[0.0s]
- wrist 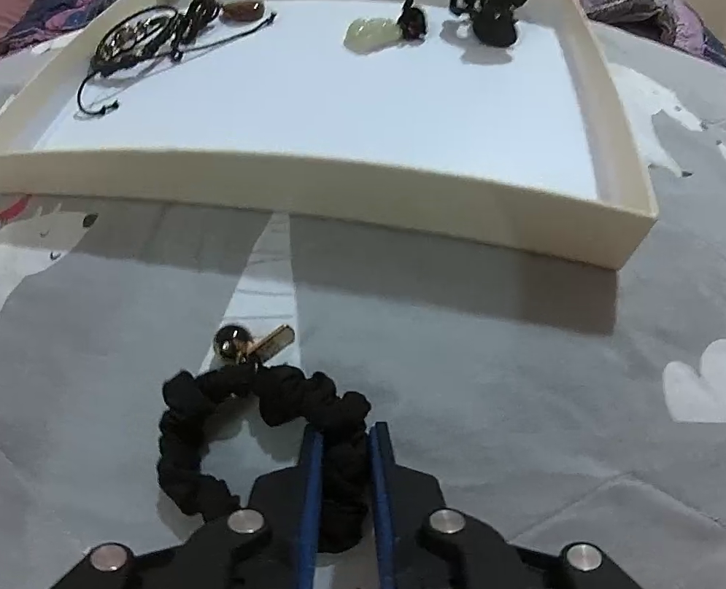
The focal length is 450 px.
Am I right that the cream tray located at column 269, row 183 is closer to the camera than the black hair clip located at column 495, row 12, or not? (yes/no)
yes
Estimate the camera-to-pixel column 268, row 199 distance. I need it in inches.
approximately 6.6in
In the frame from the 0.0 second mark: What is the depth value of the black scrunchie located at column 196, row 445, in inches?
approximately 5.0in
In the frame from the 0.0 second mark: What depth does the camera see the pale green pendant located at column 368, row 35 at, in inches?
approximately 9.2in
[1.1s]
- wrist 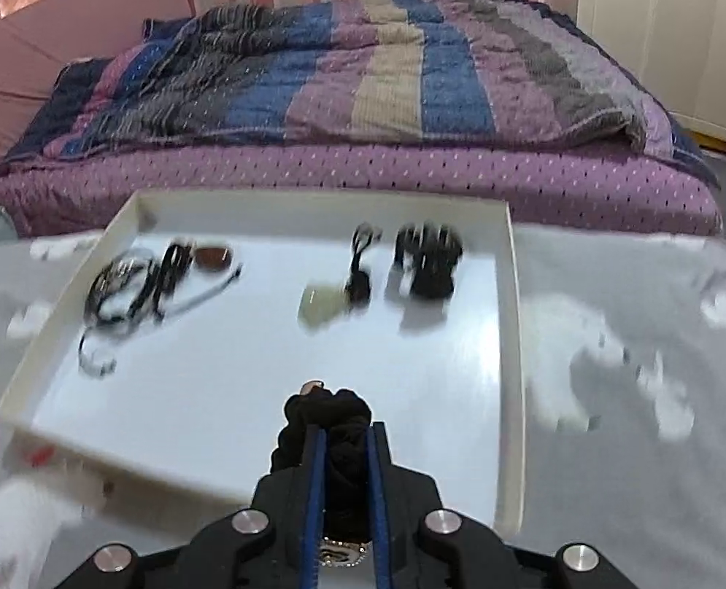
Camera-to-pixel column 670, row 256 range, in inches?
approximately 13.1in
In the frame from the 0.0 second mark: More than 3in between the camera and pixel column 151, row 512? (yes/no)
yes
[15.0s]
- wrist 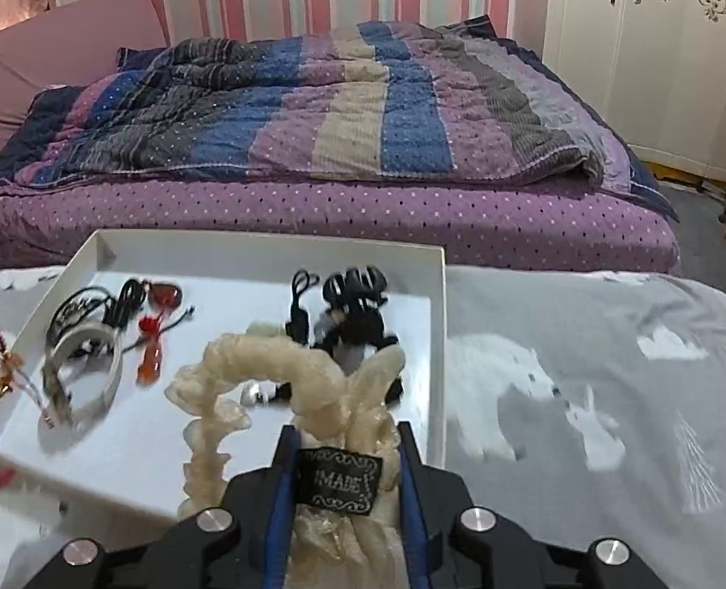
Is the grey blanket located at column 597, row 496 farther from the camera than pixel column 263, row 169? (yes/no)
no
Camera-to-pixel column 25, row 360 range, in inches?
approximately 11.3in
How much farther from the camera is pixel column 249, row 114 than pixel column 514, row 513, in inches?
approximately 39.2in
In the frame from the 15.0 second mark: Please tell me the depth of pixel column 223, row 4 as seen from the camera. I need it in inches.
approximately 88.9in
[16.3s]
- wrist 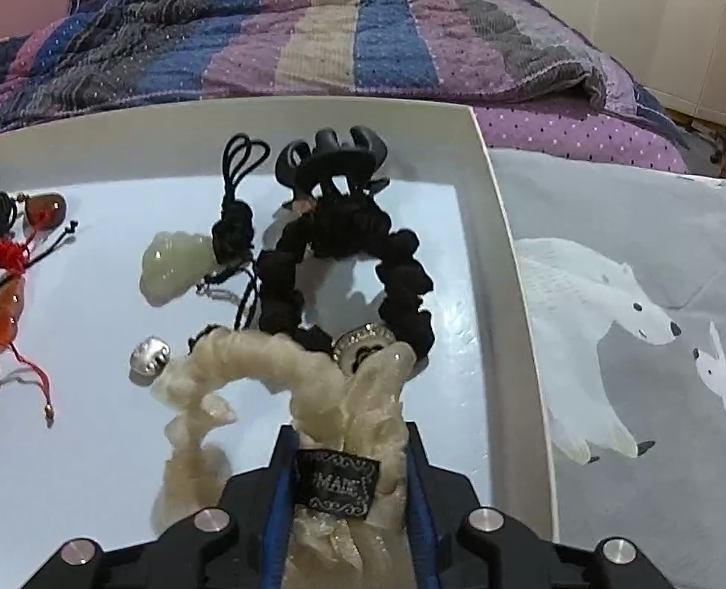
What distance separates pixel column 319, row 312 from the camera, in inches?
approximately 6.5in
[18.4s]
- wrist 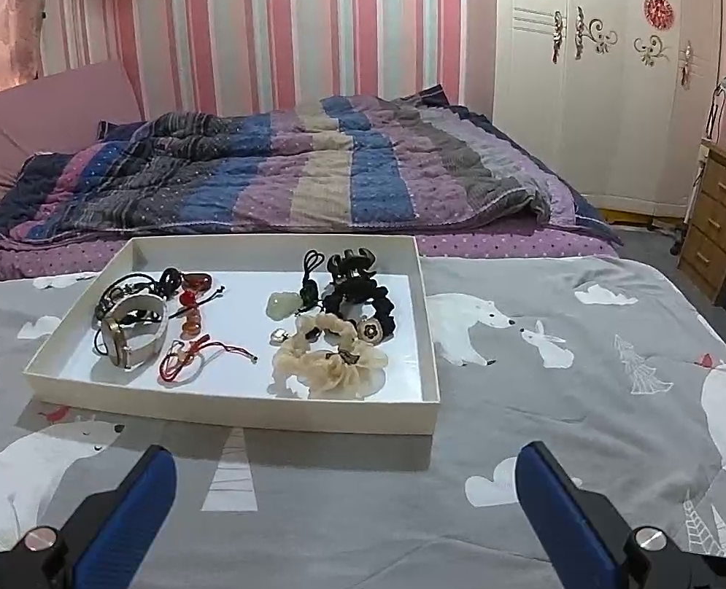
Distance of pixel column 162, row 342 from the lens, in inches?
approximately 14.5in
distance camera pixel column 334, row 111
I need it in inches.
approximately 92.2in
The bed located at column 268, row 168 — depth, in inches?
approximately 57.2in
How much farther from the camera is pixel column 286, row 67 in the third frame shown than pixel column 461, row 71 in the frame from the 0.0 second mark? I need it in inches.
47.9in
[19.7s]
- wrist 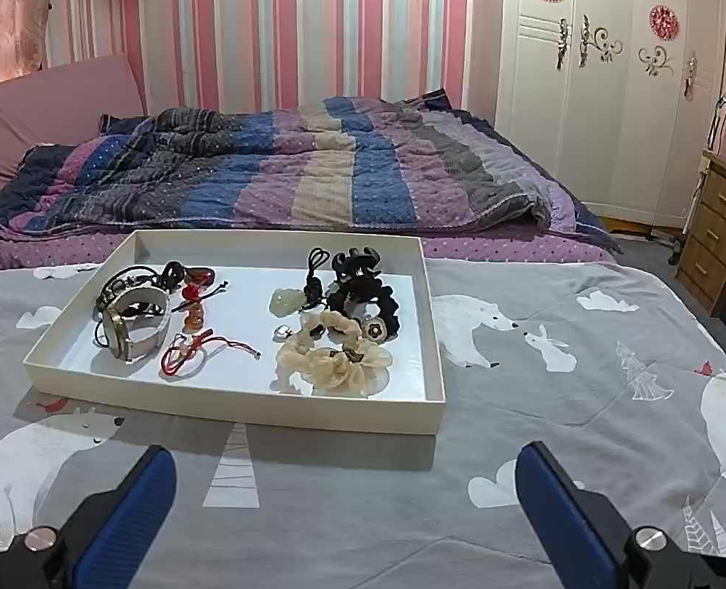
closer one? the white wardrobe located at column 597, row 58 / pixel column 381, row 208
pixel column 381, row 208
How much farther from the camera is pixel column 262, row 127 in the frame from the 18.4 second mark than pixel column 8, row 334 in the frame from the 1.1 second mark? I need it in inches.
55.3in
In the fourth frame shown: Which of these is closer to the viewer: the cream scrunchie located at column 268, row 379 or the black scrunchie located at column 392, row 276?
the cream scrunchie
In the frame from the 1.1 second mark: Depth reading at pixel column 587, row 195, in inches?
approximately 34.2in
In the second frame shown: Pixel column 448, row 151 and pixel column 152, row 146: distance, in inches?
approximately 29.8in
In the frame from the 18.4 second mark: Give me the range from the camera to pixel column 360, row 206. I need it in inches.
approximately 45.7in
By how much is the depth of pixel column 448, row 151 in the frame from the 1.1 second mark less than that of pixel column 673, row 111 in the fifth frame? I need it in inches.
46.1in
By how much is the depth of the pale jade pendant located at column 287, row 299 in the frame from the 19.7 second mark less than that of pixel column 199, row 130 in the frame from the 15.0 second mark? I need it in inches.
29.2in
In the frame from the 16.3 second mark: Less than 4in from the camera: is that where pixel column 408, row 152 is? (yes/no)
no
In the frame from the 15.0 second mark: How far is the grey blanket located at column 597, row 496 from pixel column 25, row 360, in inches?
approximately 17.1in
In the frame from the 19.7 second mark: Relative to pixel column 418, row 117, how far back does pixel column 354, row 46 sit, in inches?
approximately 13.2in
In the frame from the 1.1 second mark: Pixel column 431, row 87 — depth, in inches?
approximately 41.2in
